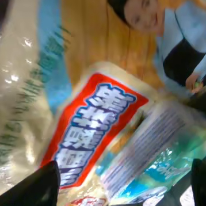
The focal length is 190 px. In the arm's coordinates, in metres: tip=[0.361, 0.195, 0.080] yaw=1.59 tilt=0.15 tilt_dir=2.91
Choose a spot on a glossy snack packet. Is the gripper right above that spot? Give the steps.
Glossy snack packet: pixel (98, 115)
Where the gripper would land: (123, 145)
Offset right in the picture ≈ -0.015 m
Offset up in the picture ≈ 0.024 m
Picture right, in the arm's axes = (cos(yaw), sin(yaw)) = (cos(1.59), sin(1.59)) = (-0.019, 1.000)
Picture up, in the arm's axes = (-sin(yaw), cos(yaw)) = (-1.000, -0.019)
Move = offset right × picture right + offset up × picture up = -0.015 × (-0.019, 1.000) + 0.024 × (-1.000, -0.019) = (-0.024, -0.015) m
Goal = tip + move = (0.361, 0.195) + (-0.024, -0.015) = (0.337, 0.180) m
Length of the move = √((-0.024)² + (-0.015)²) = 0.028 m
Lined up (within 0.02 m)? 0.028 ≥ 0.02, so no
